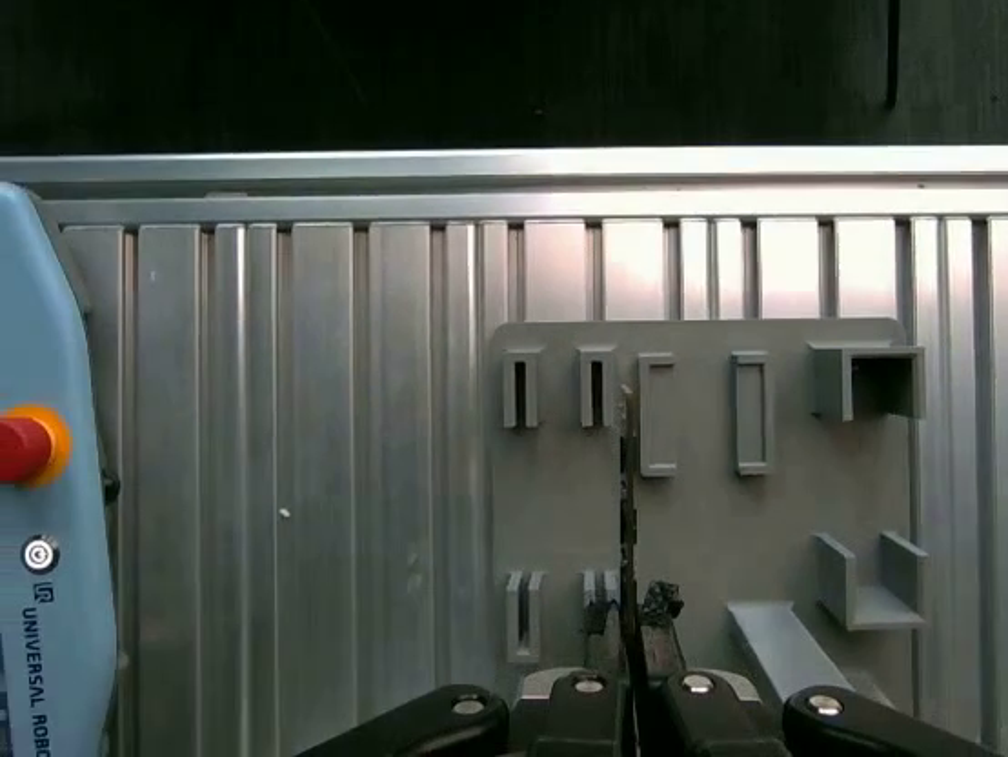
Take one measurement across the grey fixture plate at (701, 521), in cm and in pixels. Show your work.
Physical size ≈ 20.6 cm
Edges: (493, 517), (908, 511)
Apparent size = √((908 − 493)² + (517 − 511)²) = 415 px
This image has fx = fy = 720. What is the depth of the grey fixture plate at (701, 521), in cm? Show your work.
Distance = focal length × physical size ÷ apparent size = 720 × 20.6 ÷ 415 = 35.7 cm
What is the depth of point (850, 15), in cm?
118.4
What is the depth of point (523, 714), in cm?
10.8
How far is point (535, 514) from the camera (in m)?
0.357
